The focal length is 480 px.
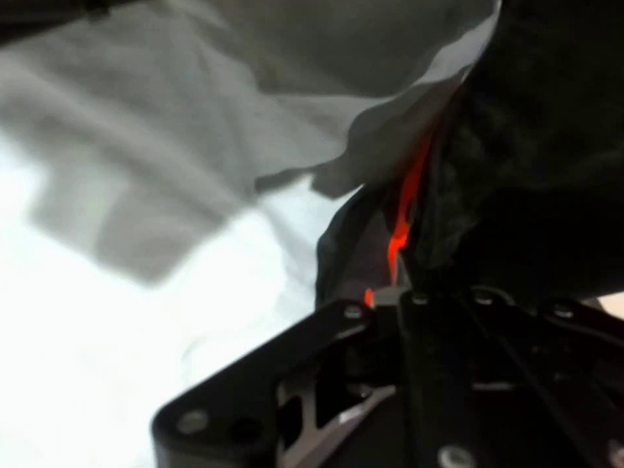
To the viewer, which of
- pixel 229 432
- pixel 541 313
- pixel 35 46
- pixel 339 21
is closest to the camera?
pixel 229 432

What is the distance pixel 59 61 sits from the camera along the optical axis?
215 mm

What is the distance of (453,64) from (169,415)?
0.869 feet

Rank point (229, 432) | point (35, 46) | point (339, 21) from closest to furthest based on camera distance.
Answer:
point (229, 432) < point (35, 46) < point (339, 21)

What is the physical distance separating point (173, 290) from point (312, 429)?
18.3 centimetres

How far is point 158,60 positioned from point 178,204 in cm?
7.2

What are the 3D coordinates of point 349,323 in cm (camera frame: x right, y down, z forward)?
(0.9, 2.2, 11.8)

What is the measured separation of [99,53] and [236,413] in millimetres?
190

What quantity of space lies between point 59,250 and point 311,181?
0.443 feet

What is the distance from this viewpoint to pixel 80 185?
237 mm

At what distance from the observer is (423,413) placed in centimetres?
7.7

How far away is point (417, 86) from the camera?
28.3 cm

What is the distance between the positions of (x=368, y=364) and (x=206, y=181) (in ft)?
0.54

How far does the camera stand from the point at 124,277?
263mm

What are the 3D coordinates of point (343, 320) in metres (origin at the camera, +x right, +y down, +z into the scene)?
(0.008, 0.021, 0.117)

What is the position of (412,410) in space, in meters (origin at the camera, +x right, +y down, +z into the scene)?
(0.017, 0.030, 0.080)

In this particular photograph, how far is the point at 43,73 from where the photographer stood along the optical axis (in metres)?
0.21

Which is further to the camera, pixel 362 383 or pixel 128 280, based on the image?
pixel 128 280

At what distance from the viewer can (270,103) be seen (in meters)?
0.26

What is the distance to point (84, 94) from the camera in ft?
0.73

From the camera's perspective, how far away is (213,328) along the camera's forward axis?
0.30 metres

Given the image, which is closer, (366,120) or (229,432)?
(229,432)

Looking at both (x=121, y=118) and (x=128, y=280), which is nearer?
(x=121, y=118)
